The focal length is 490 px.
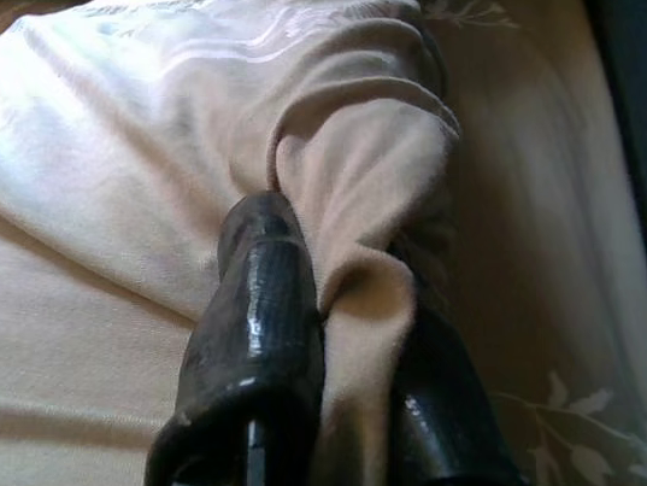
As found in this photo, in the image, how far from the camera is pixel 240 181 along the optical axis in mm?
109

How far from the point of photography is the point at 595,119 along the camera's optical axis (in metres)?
0.40

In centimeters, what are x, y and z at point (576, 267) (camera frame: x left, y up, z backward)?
(-18.4, -1.7, -35.8)

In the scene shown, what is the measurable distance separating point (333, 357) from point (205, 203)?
2.39 inches

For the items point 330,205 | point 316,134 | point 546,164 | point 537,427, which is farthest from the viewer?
point 546,164

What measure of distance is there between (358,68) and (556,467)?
0.28 meters

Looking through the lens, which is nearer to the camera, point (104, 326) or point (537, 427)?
point (104, 326)

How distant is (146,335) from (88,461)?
0.079 feet

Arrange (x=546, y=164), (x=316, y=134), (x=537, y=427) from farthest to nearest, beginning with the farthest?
(x=546, y=164), (x=537, y=427), (x=316, y=134)

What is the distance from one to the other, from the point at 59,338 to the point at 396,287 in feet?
0.25

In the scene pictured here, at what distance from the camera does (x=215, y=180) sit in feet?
0.37

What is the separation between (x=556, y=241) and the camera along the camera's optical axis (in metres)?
0.37

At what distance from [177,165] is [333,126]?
0.04 meters

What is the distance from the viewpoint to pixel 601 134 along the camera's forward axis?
390 mm

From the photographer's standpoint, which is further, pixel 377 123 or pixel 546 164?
pixel 546 164

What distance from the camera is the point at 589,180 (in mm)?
385

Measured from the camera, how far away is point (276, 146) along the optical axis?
0.349 ft

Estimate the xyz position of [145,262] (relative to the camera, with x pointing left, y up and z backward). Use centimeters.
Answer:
(3.9, -0.4, -10.4)

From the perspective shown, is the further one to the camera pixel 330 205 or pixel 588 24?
pixel 588 24

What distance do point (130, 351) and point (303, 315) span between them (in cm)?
5.2

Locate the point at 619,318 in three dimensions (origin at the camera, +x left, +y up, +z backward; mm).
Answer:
(-197, -50, -330)

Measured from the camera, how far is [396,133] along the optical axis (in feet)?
0.30

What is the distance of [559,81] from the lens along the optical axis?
447 millimetres
